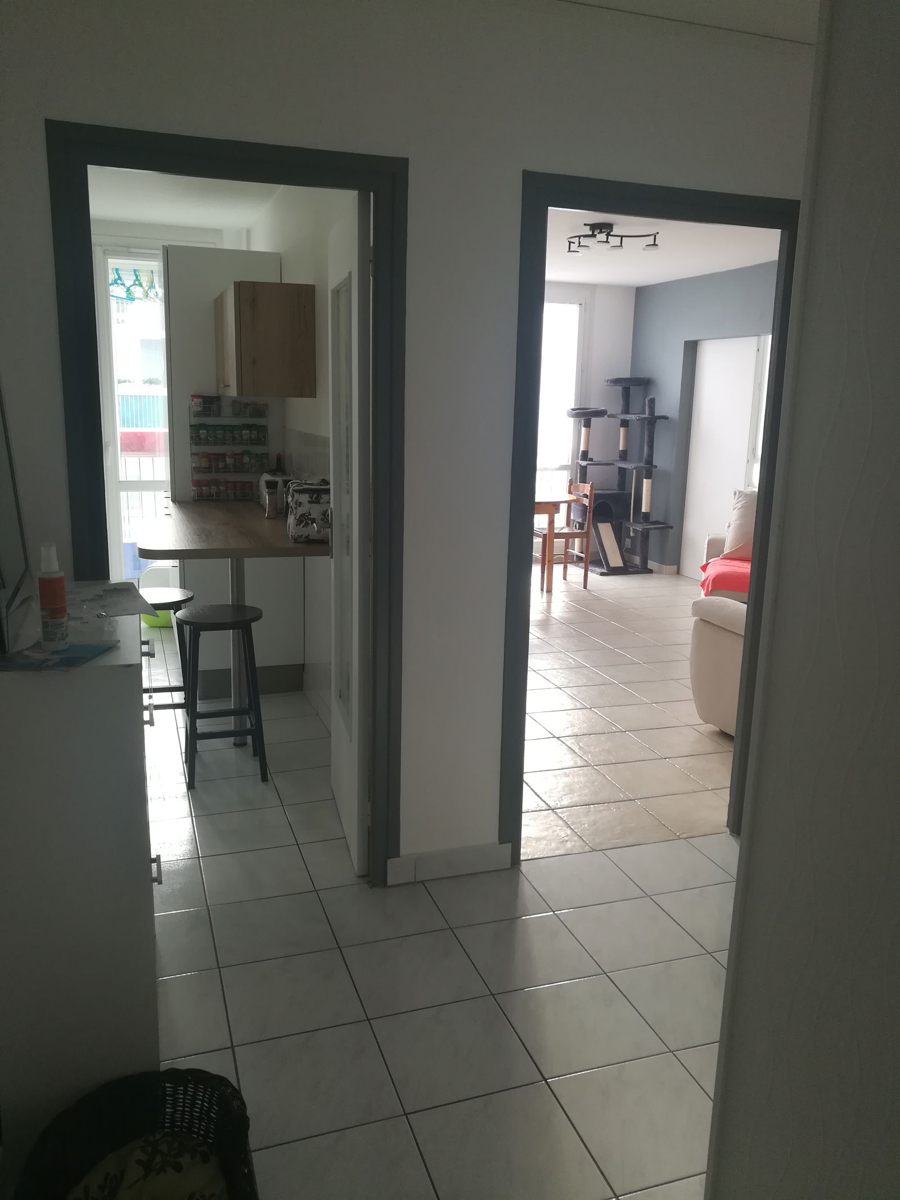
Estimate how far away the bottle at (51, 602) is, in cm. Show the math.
Opposite edges: (48, 543), (56, 649)
Actual size ≈ 18.2 cm
Size in pixels = √((56 − 48)² + (649 − 543)²) = 106 px
Focal length ≈ 900 px
Depth = focal length × actual size ÷ size in pixels = 900 × 18.2 ÷ 106 = 154.5 cm
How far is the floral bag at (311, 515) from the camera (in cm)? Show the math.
Opposite edges: (308, 481), (308, 543)
Actual size ≈ 24.7 cm
Size in pixels = 543 − 481 = 62 px
Depth = focal length × actual size ÷ size in pixels = 900 × 24.7 ÷ 62 = 358.5 cm
